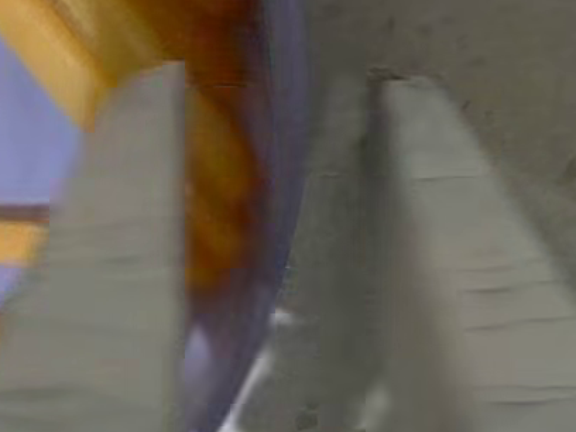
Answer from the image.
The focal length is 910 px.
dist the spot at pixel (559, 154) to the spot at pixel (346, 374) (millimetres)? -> Just about 55 millimetres.
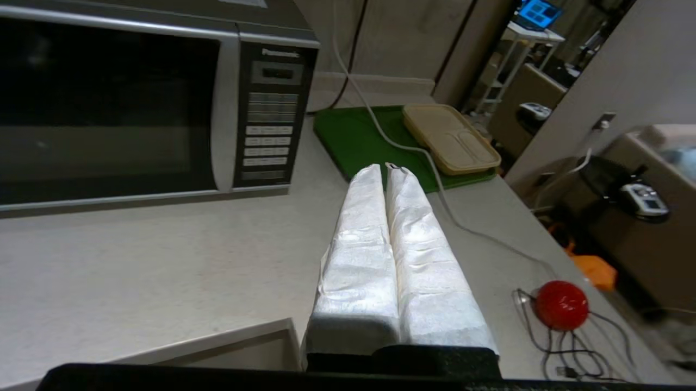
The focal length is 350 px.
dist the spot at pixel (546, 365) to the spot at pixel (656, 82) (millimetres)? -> Just about 1014 millimetres.
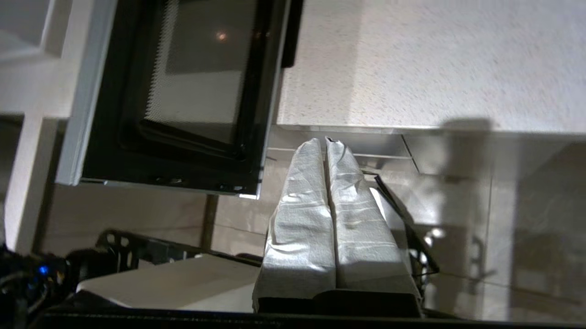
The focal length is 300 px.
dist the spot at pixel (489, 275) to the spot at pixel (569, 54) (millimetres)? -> Just about 1001 millimetres.
